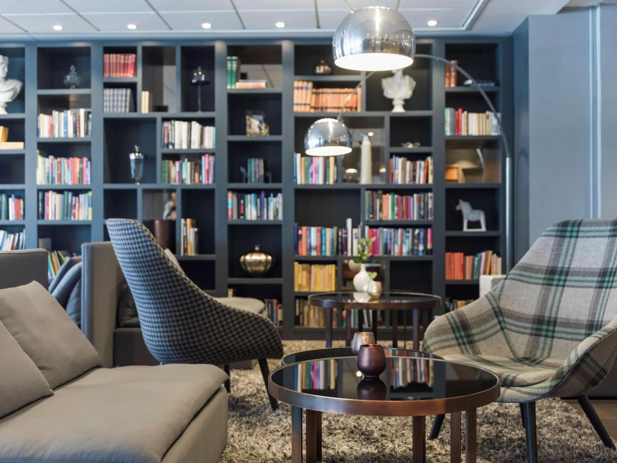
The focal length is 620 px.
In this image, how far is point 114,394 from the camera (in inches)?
74.5

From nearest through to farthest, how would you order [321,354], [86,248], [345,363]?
[345,363] < [321,354] < [86,248]

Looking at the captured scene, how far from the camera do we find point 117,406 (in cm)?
175

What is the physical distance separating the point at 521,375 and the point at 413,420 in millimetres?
494

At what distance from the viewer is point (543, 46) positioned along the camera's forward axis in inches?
194

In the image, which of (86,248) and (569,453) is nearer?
(569,453)

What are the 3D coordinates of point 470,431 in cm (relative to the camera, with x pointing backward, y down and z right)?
(-169, 54, 44)

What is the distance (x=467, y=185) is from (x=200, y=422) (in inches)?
154

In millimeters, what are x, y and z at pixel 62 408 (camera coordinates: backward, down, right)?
(-1745, 494, -688)

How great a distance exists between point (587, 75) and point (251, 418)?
12.6ft

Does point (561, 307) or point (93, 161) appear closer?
point (561, 307)

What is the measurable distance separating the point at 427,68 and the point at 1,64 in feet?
12.4

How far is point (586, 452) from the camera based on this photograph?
2.43 metres

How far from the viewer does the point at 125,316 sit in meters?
3.61

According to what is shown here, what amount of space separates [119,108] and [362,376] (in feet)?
14.1

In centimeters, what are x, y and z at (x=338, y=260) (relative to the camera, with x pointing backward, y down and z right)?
(-538, 25, 25)

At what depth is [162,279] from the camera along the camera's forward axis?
2.74 meters

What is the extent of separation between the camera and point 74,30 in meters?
5.26

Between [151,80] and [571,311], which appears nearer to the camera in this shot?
[571,311]

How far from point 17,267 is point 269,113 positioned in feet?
11.8

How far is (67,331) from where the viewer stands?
88.5 inches

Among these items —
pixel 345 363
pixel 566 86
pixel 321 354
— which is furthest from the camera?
pixel 566 86

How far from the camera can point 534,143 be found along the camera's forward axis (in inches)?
195
